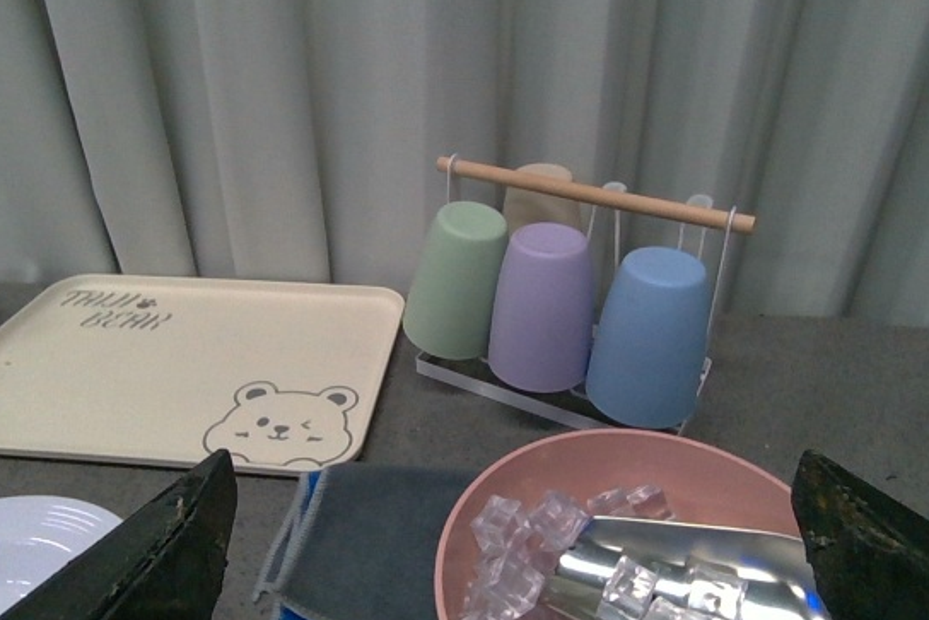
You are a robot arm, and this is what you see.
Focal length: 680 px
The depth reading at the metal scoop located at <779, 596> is 0.30 meters.
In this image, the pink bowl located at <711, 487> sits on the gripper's right.
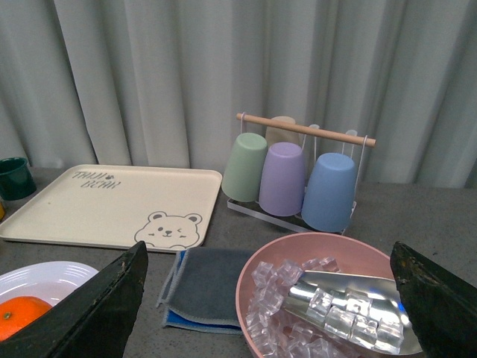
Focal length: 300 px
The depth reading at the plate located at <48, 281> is 0.42 meters.
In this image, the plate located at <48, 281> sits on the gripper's left.
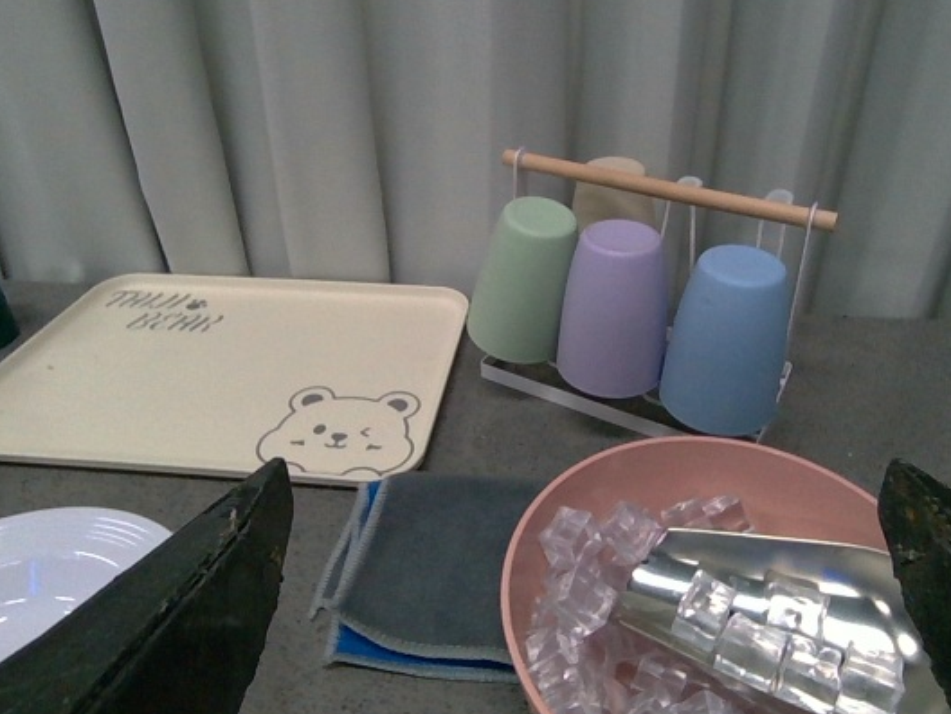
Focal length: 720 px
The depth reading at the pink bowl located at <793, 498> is 0.38 meters.
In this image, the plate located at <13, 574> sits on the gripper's left.
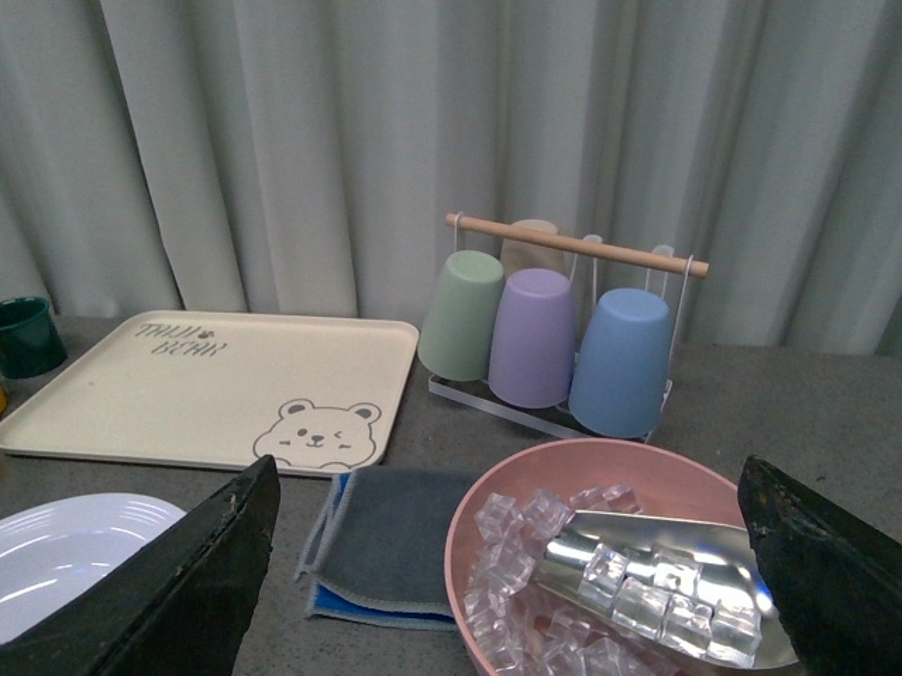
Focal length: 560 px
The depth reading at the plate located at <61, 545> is 0.41 meters.
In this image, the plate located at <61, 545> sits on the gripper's left.
